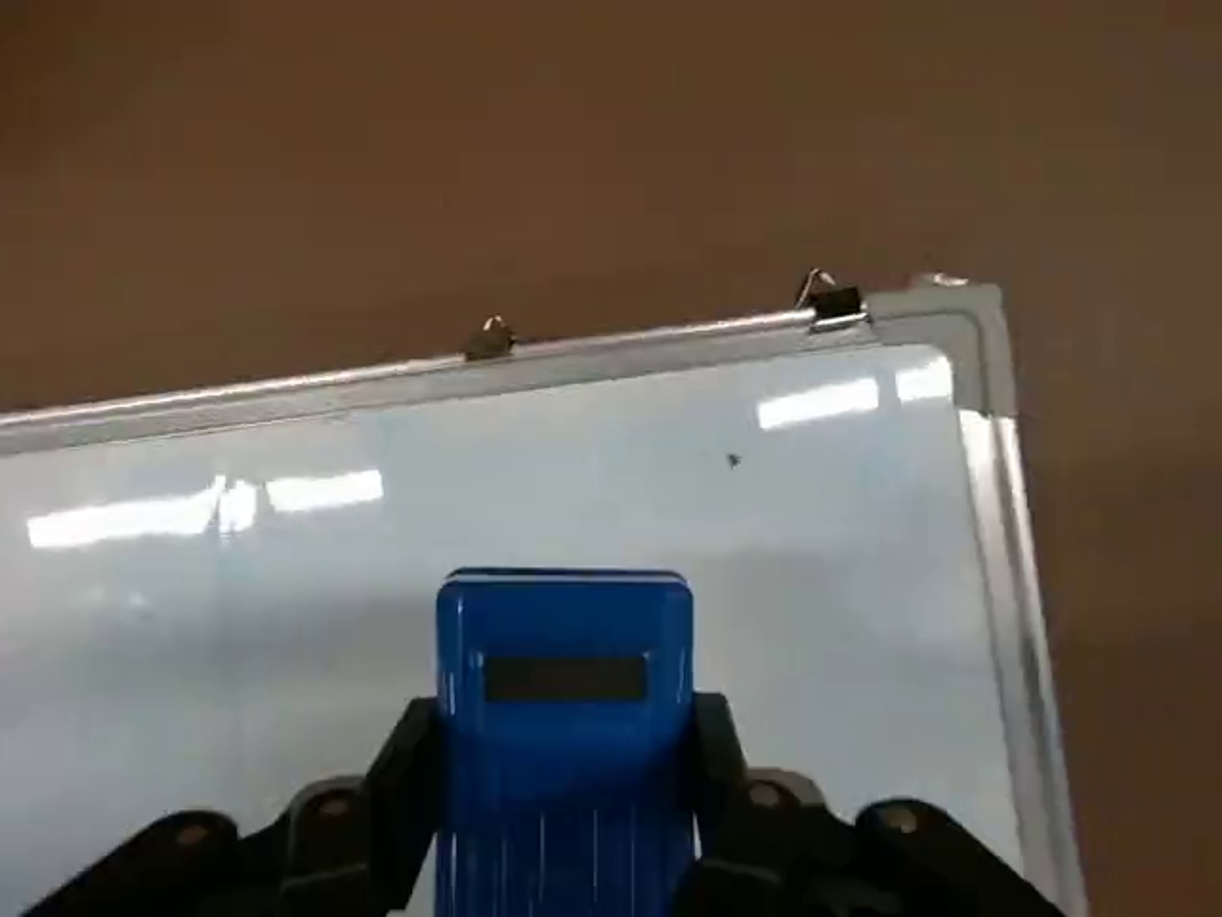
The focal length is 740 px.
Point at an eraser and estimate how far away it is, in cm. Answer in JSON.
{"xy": [564, 688], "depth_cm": 13.9}
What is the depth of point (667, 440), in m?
0.255
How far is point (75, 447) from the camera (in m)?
0.270
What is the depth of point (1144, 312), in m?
0.254
